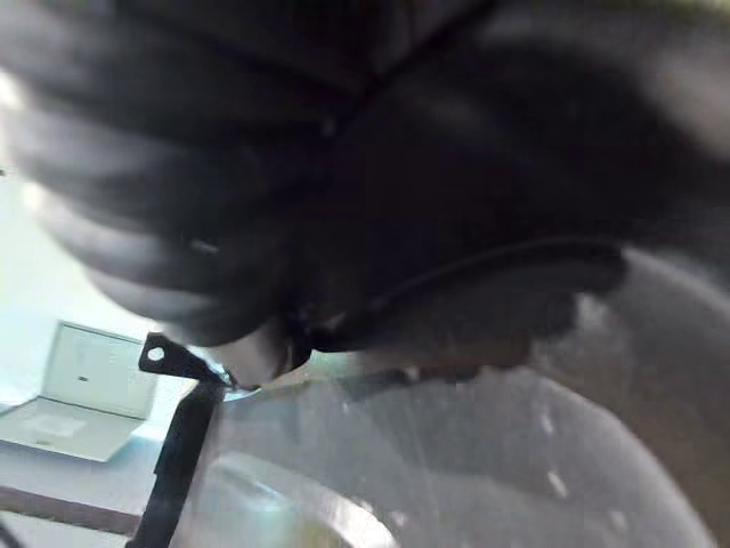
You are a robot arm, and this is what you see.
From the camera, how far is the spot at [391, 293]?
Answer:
111 mm
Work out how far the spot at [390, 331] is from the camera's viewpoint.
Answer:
112 mm
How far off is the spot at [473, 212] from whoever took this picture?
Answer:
88 mm
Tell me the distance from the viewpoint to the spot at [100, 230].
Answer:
76 mm
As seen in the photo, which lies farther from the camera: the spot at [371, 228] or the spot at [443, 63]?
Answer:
the spot at [371, 228]
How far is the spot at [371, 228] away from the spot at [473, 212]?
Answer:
26 mm
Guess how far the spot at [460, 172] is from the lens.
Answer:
83 mm
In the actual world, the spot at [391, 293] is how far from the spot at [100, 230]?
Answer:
76 mm
